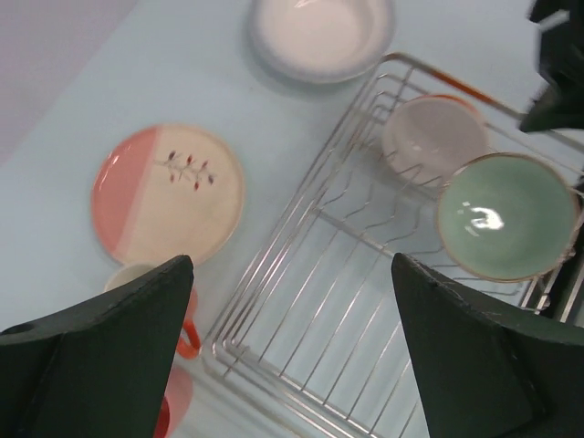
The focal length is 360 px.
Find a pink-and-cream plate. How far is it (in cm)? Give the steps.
Pixel: (169, 193)
Edges: (92, 193), (244, 195)
Size in pixels = √((244 - 92)² + (195 - 193)²) = 152 px
Actual size ≈ 20.9 cm
Distance = focal length × actual size / size in pixels = 360 × 20.9 / 152 = 49.5 cm
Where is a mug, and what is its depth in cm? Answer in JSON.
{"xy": [187, 347], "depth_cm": 36.9}
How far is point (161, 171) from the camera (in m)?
0.493
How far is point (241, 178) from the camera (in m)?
0.485
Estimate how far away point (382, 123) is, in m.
0.503
